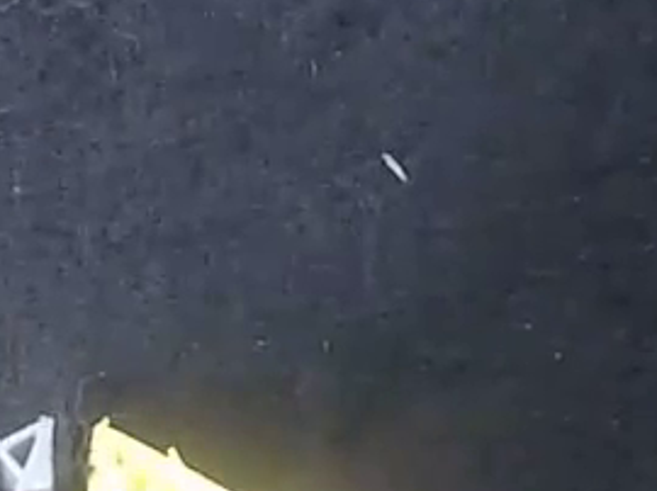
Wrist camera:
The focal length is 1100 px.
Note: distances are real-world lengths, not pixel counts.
The spot at pixel [490, 433] and the spot at pixel [531, 32] are 1.9 in apart.
The vector from the spot at pixel [456, 443] to the spot at pixel [152, 343] has a length of 1.5 in.
In the real scene, the spot at pixel [312, 463] and the spot at pixel [59, 178] are separated by 1.8 in, point to point.
The camera's distance to the spot at pixel [531, 32] comes out to 5.6 in.
